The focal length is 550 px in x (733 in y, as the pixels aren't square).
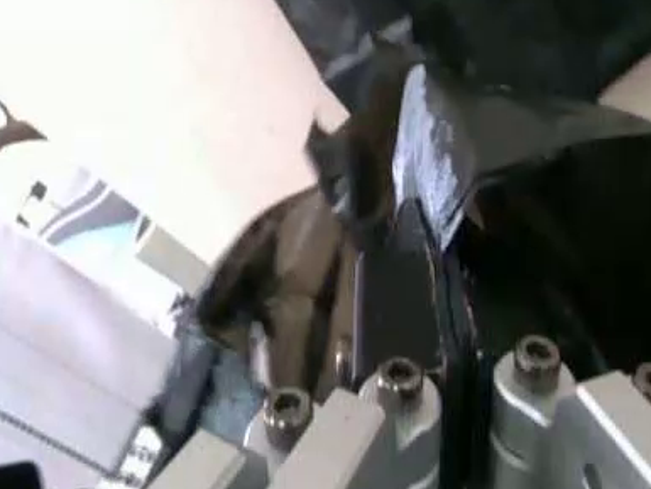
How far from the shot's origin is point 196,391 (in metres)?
0.23

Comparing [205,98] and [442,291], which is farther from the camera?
[205,98]

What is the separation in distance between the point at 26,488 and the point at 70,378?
3.748 ft

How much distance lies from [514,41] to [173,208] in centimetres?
53.3

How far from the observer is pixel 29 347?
1277 mm

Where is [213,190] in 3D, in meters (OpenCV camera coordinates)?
(-0.146, -0.054, 0.738)

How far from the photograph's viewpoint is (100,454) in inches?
52.59

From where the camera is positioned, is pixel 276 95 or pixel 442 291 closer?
pixel 442 291

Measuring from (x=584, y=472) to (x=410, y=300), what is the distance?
4.2 centimetres

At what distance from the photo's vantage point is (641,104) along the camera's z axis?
0.47m

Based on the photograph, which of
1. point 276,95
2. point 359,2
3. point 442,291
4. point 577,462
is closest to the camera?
point 577,462

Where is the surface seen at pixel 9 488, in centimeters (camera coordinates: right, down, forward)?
(-14.7, 8.5, 26.9)

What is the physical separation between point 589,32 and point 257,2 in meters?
0.30

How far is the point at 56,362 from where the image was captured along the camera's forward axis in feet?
4.28

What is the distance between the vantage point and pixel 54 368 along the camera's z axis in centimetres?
130.1

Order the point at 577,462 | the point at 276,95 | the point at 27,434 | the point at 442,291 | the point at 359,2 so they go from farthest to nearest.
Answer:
the point at 27,434, the point at 276,95, the point at 359,2, the point at 442,291, the point at 577,462

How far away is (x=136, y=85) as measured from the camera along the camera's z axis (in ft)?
2.15

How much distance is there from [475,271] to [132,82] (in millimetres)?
616

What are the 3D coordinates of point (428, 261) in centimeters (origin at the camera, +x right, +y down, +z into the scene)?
(2.3, 0.3, 11.8)

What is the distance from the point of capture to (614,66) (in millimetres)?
400

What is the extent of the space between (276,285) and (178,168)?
1.722 feet

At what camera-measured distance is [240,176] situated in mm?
706

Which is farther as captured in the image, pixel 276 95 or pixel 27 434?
pixel 27 434
